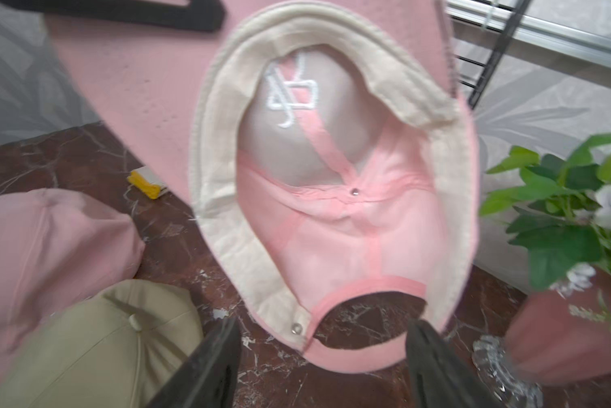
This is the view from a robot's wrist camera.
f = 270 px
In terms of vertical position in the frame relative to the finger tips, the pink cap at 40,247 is further up.
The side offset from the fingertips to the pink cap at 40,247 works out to 11.3 inches to the left.
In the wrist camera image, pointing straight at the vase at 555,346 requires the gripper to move down.
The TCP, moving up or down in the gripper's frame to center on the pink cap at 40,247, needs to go 3.8 inches down.
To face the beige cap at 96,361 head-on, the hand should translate 7.1 inches to the left and 5.3 inches down.
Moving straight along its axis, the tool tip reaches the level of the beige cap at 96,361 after 2.7 inches.
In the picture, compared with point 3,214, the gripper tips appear lower.
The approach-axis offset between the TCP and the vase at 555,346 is 5.0 inches.
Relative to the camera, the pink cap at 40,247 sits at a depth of 10.9 inches.
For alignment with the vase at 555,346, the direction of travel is right.
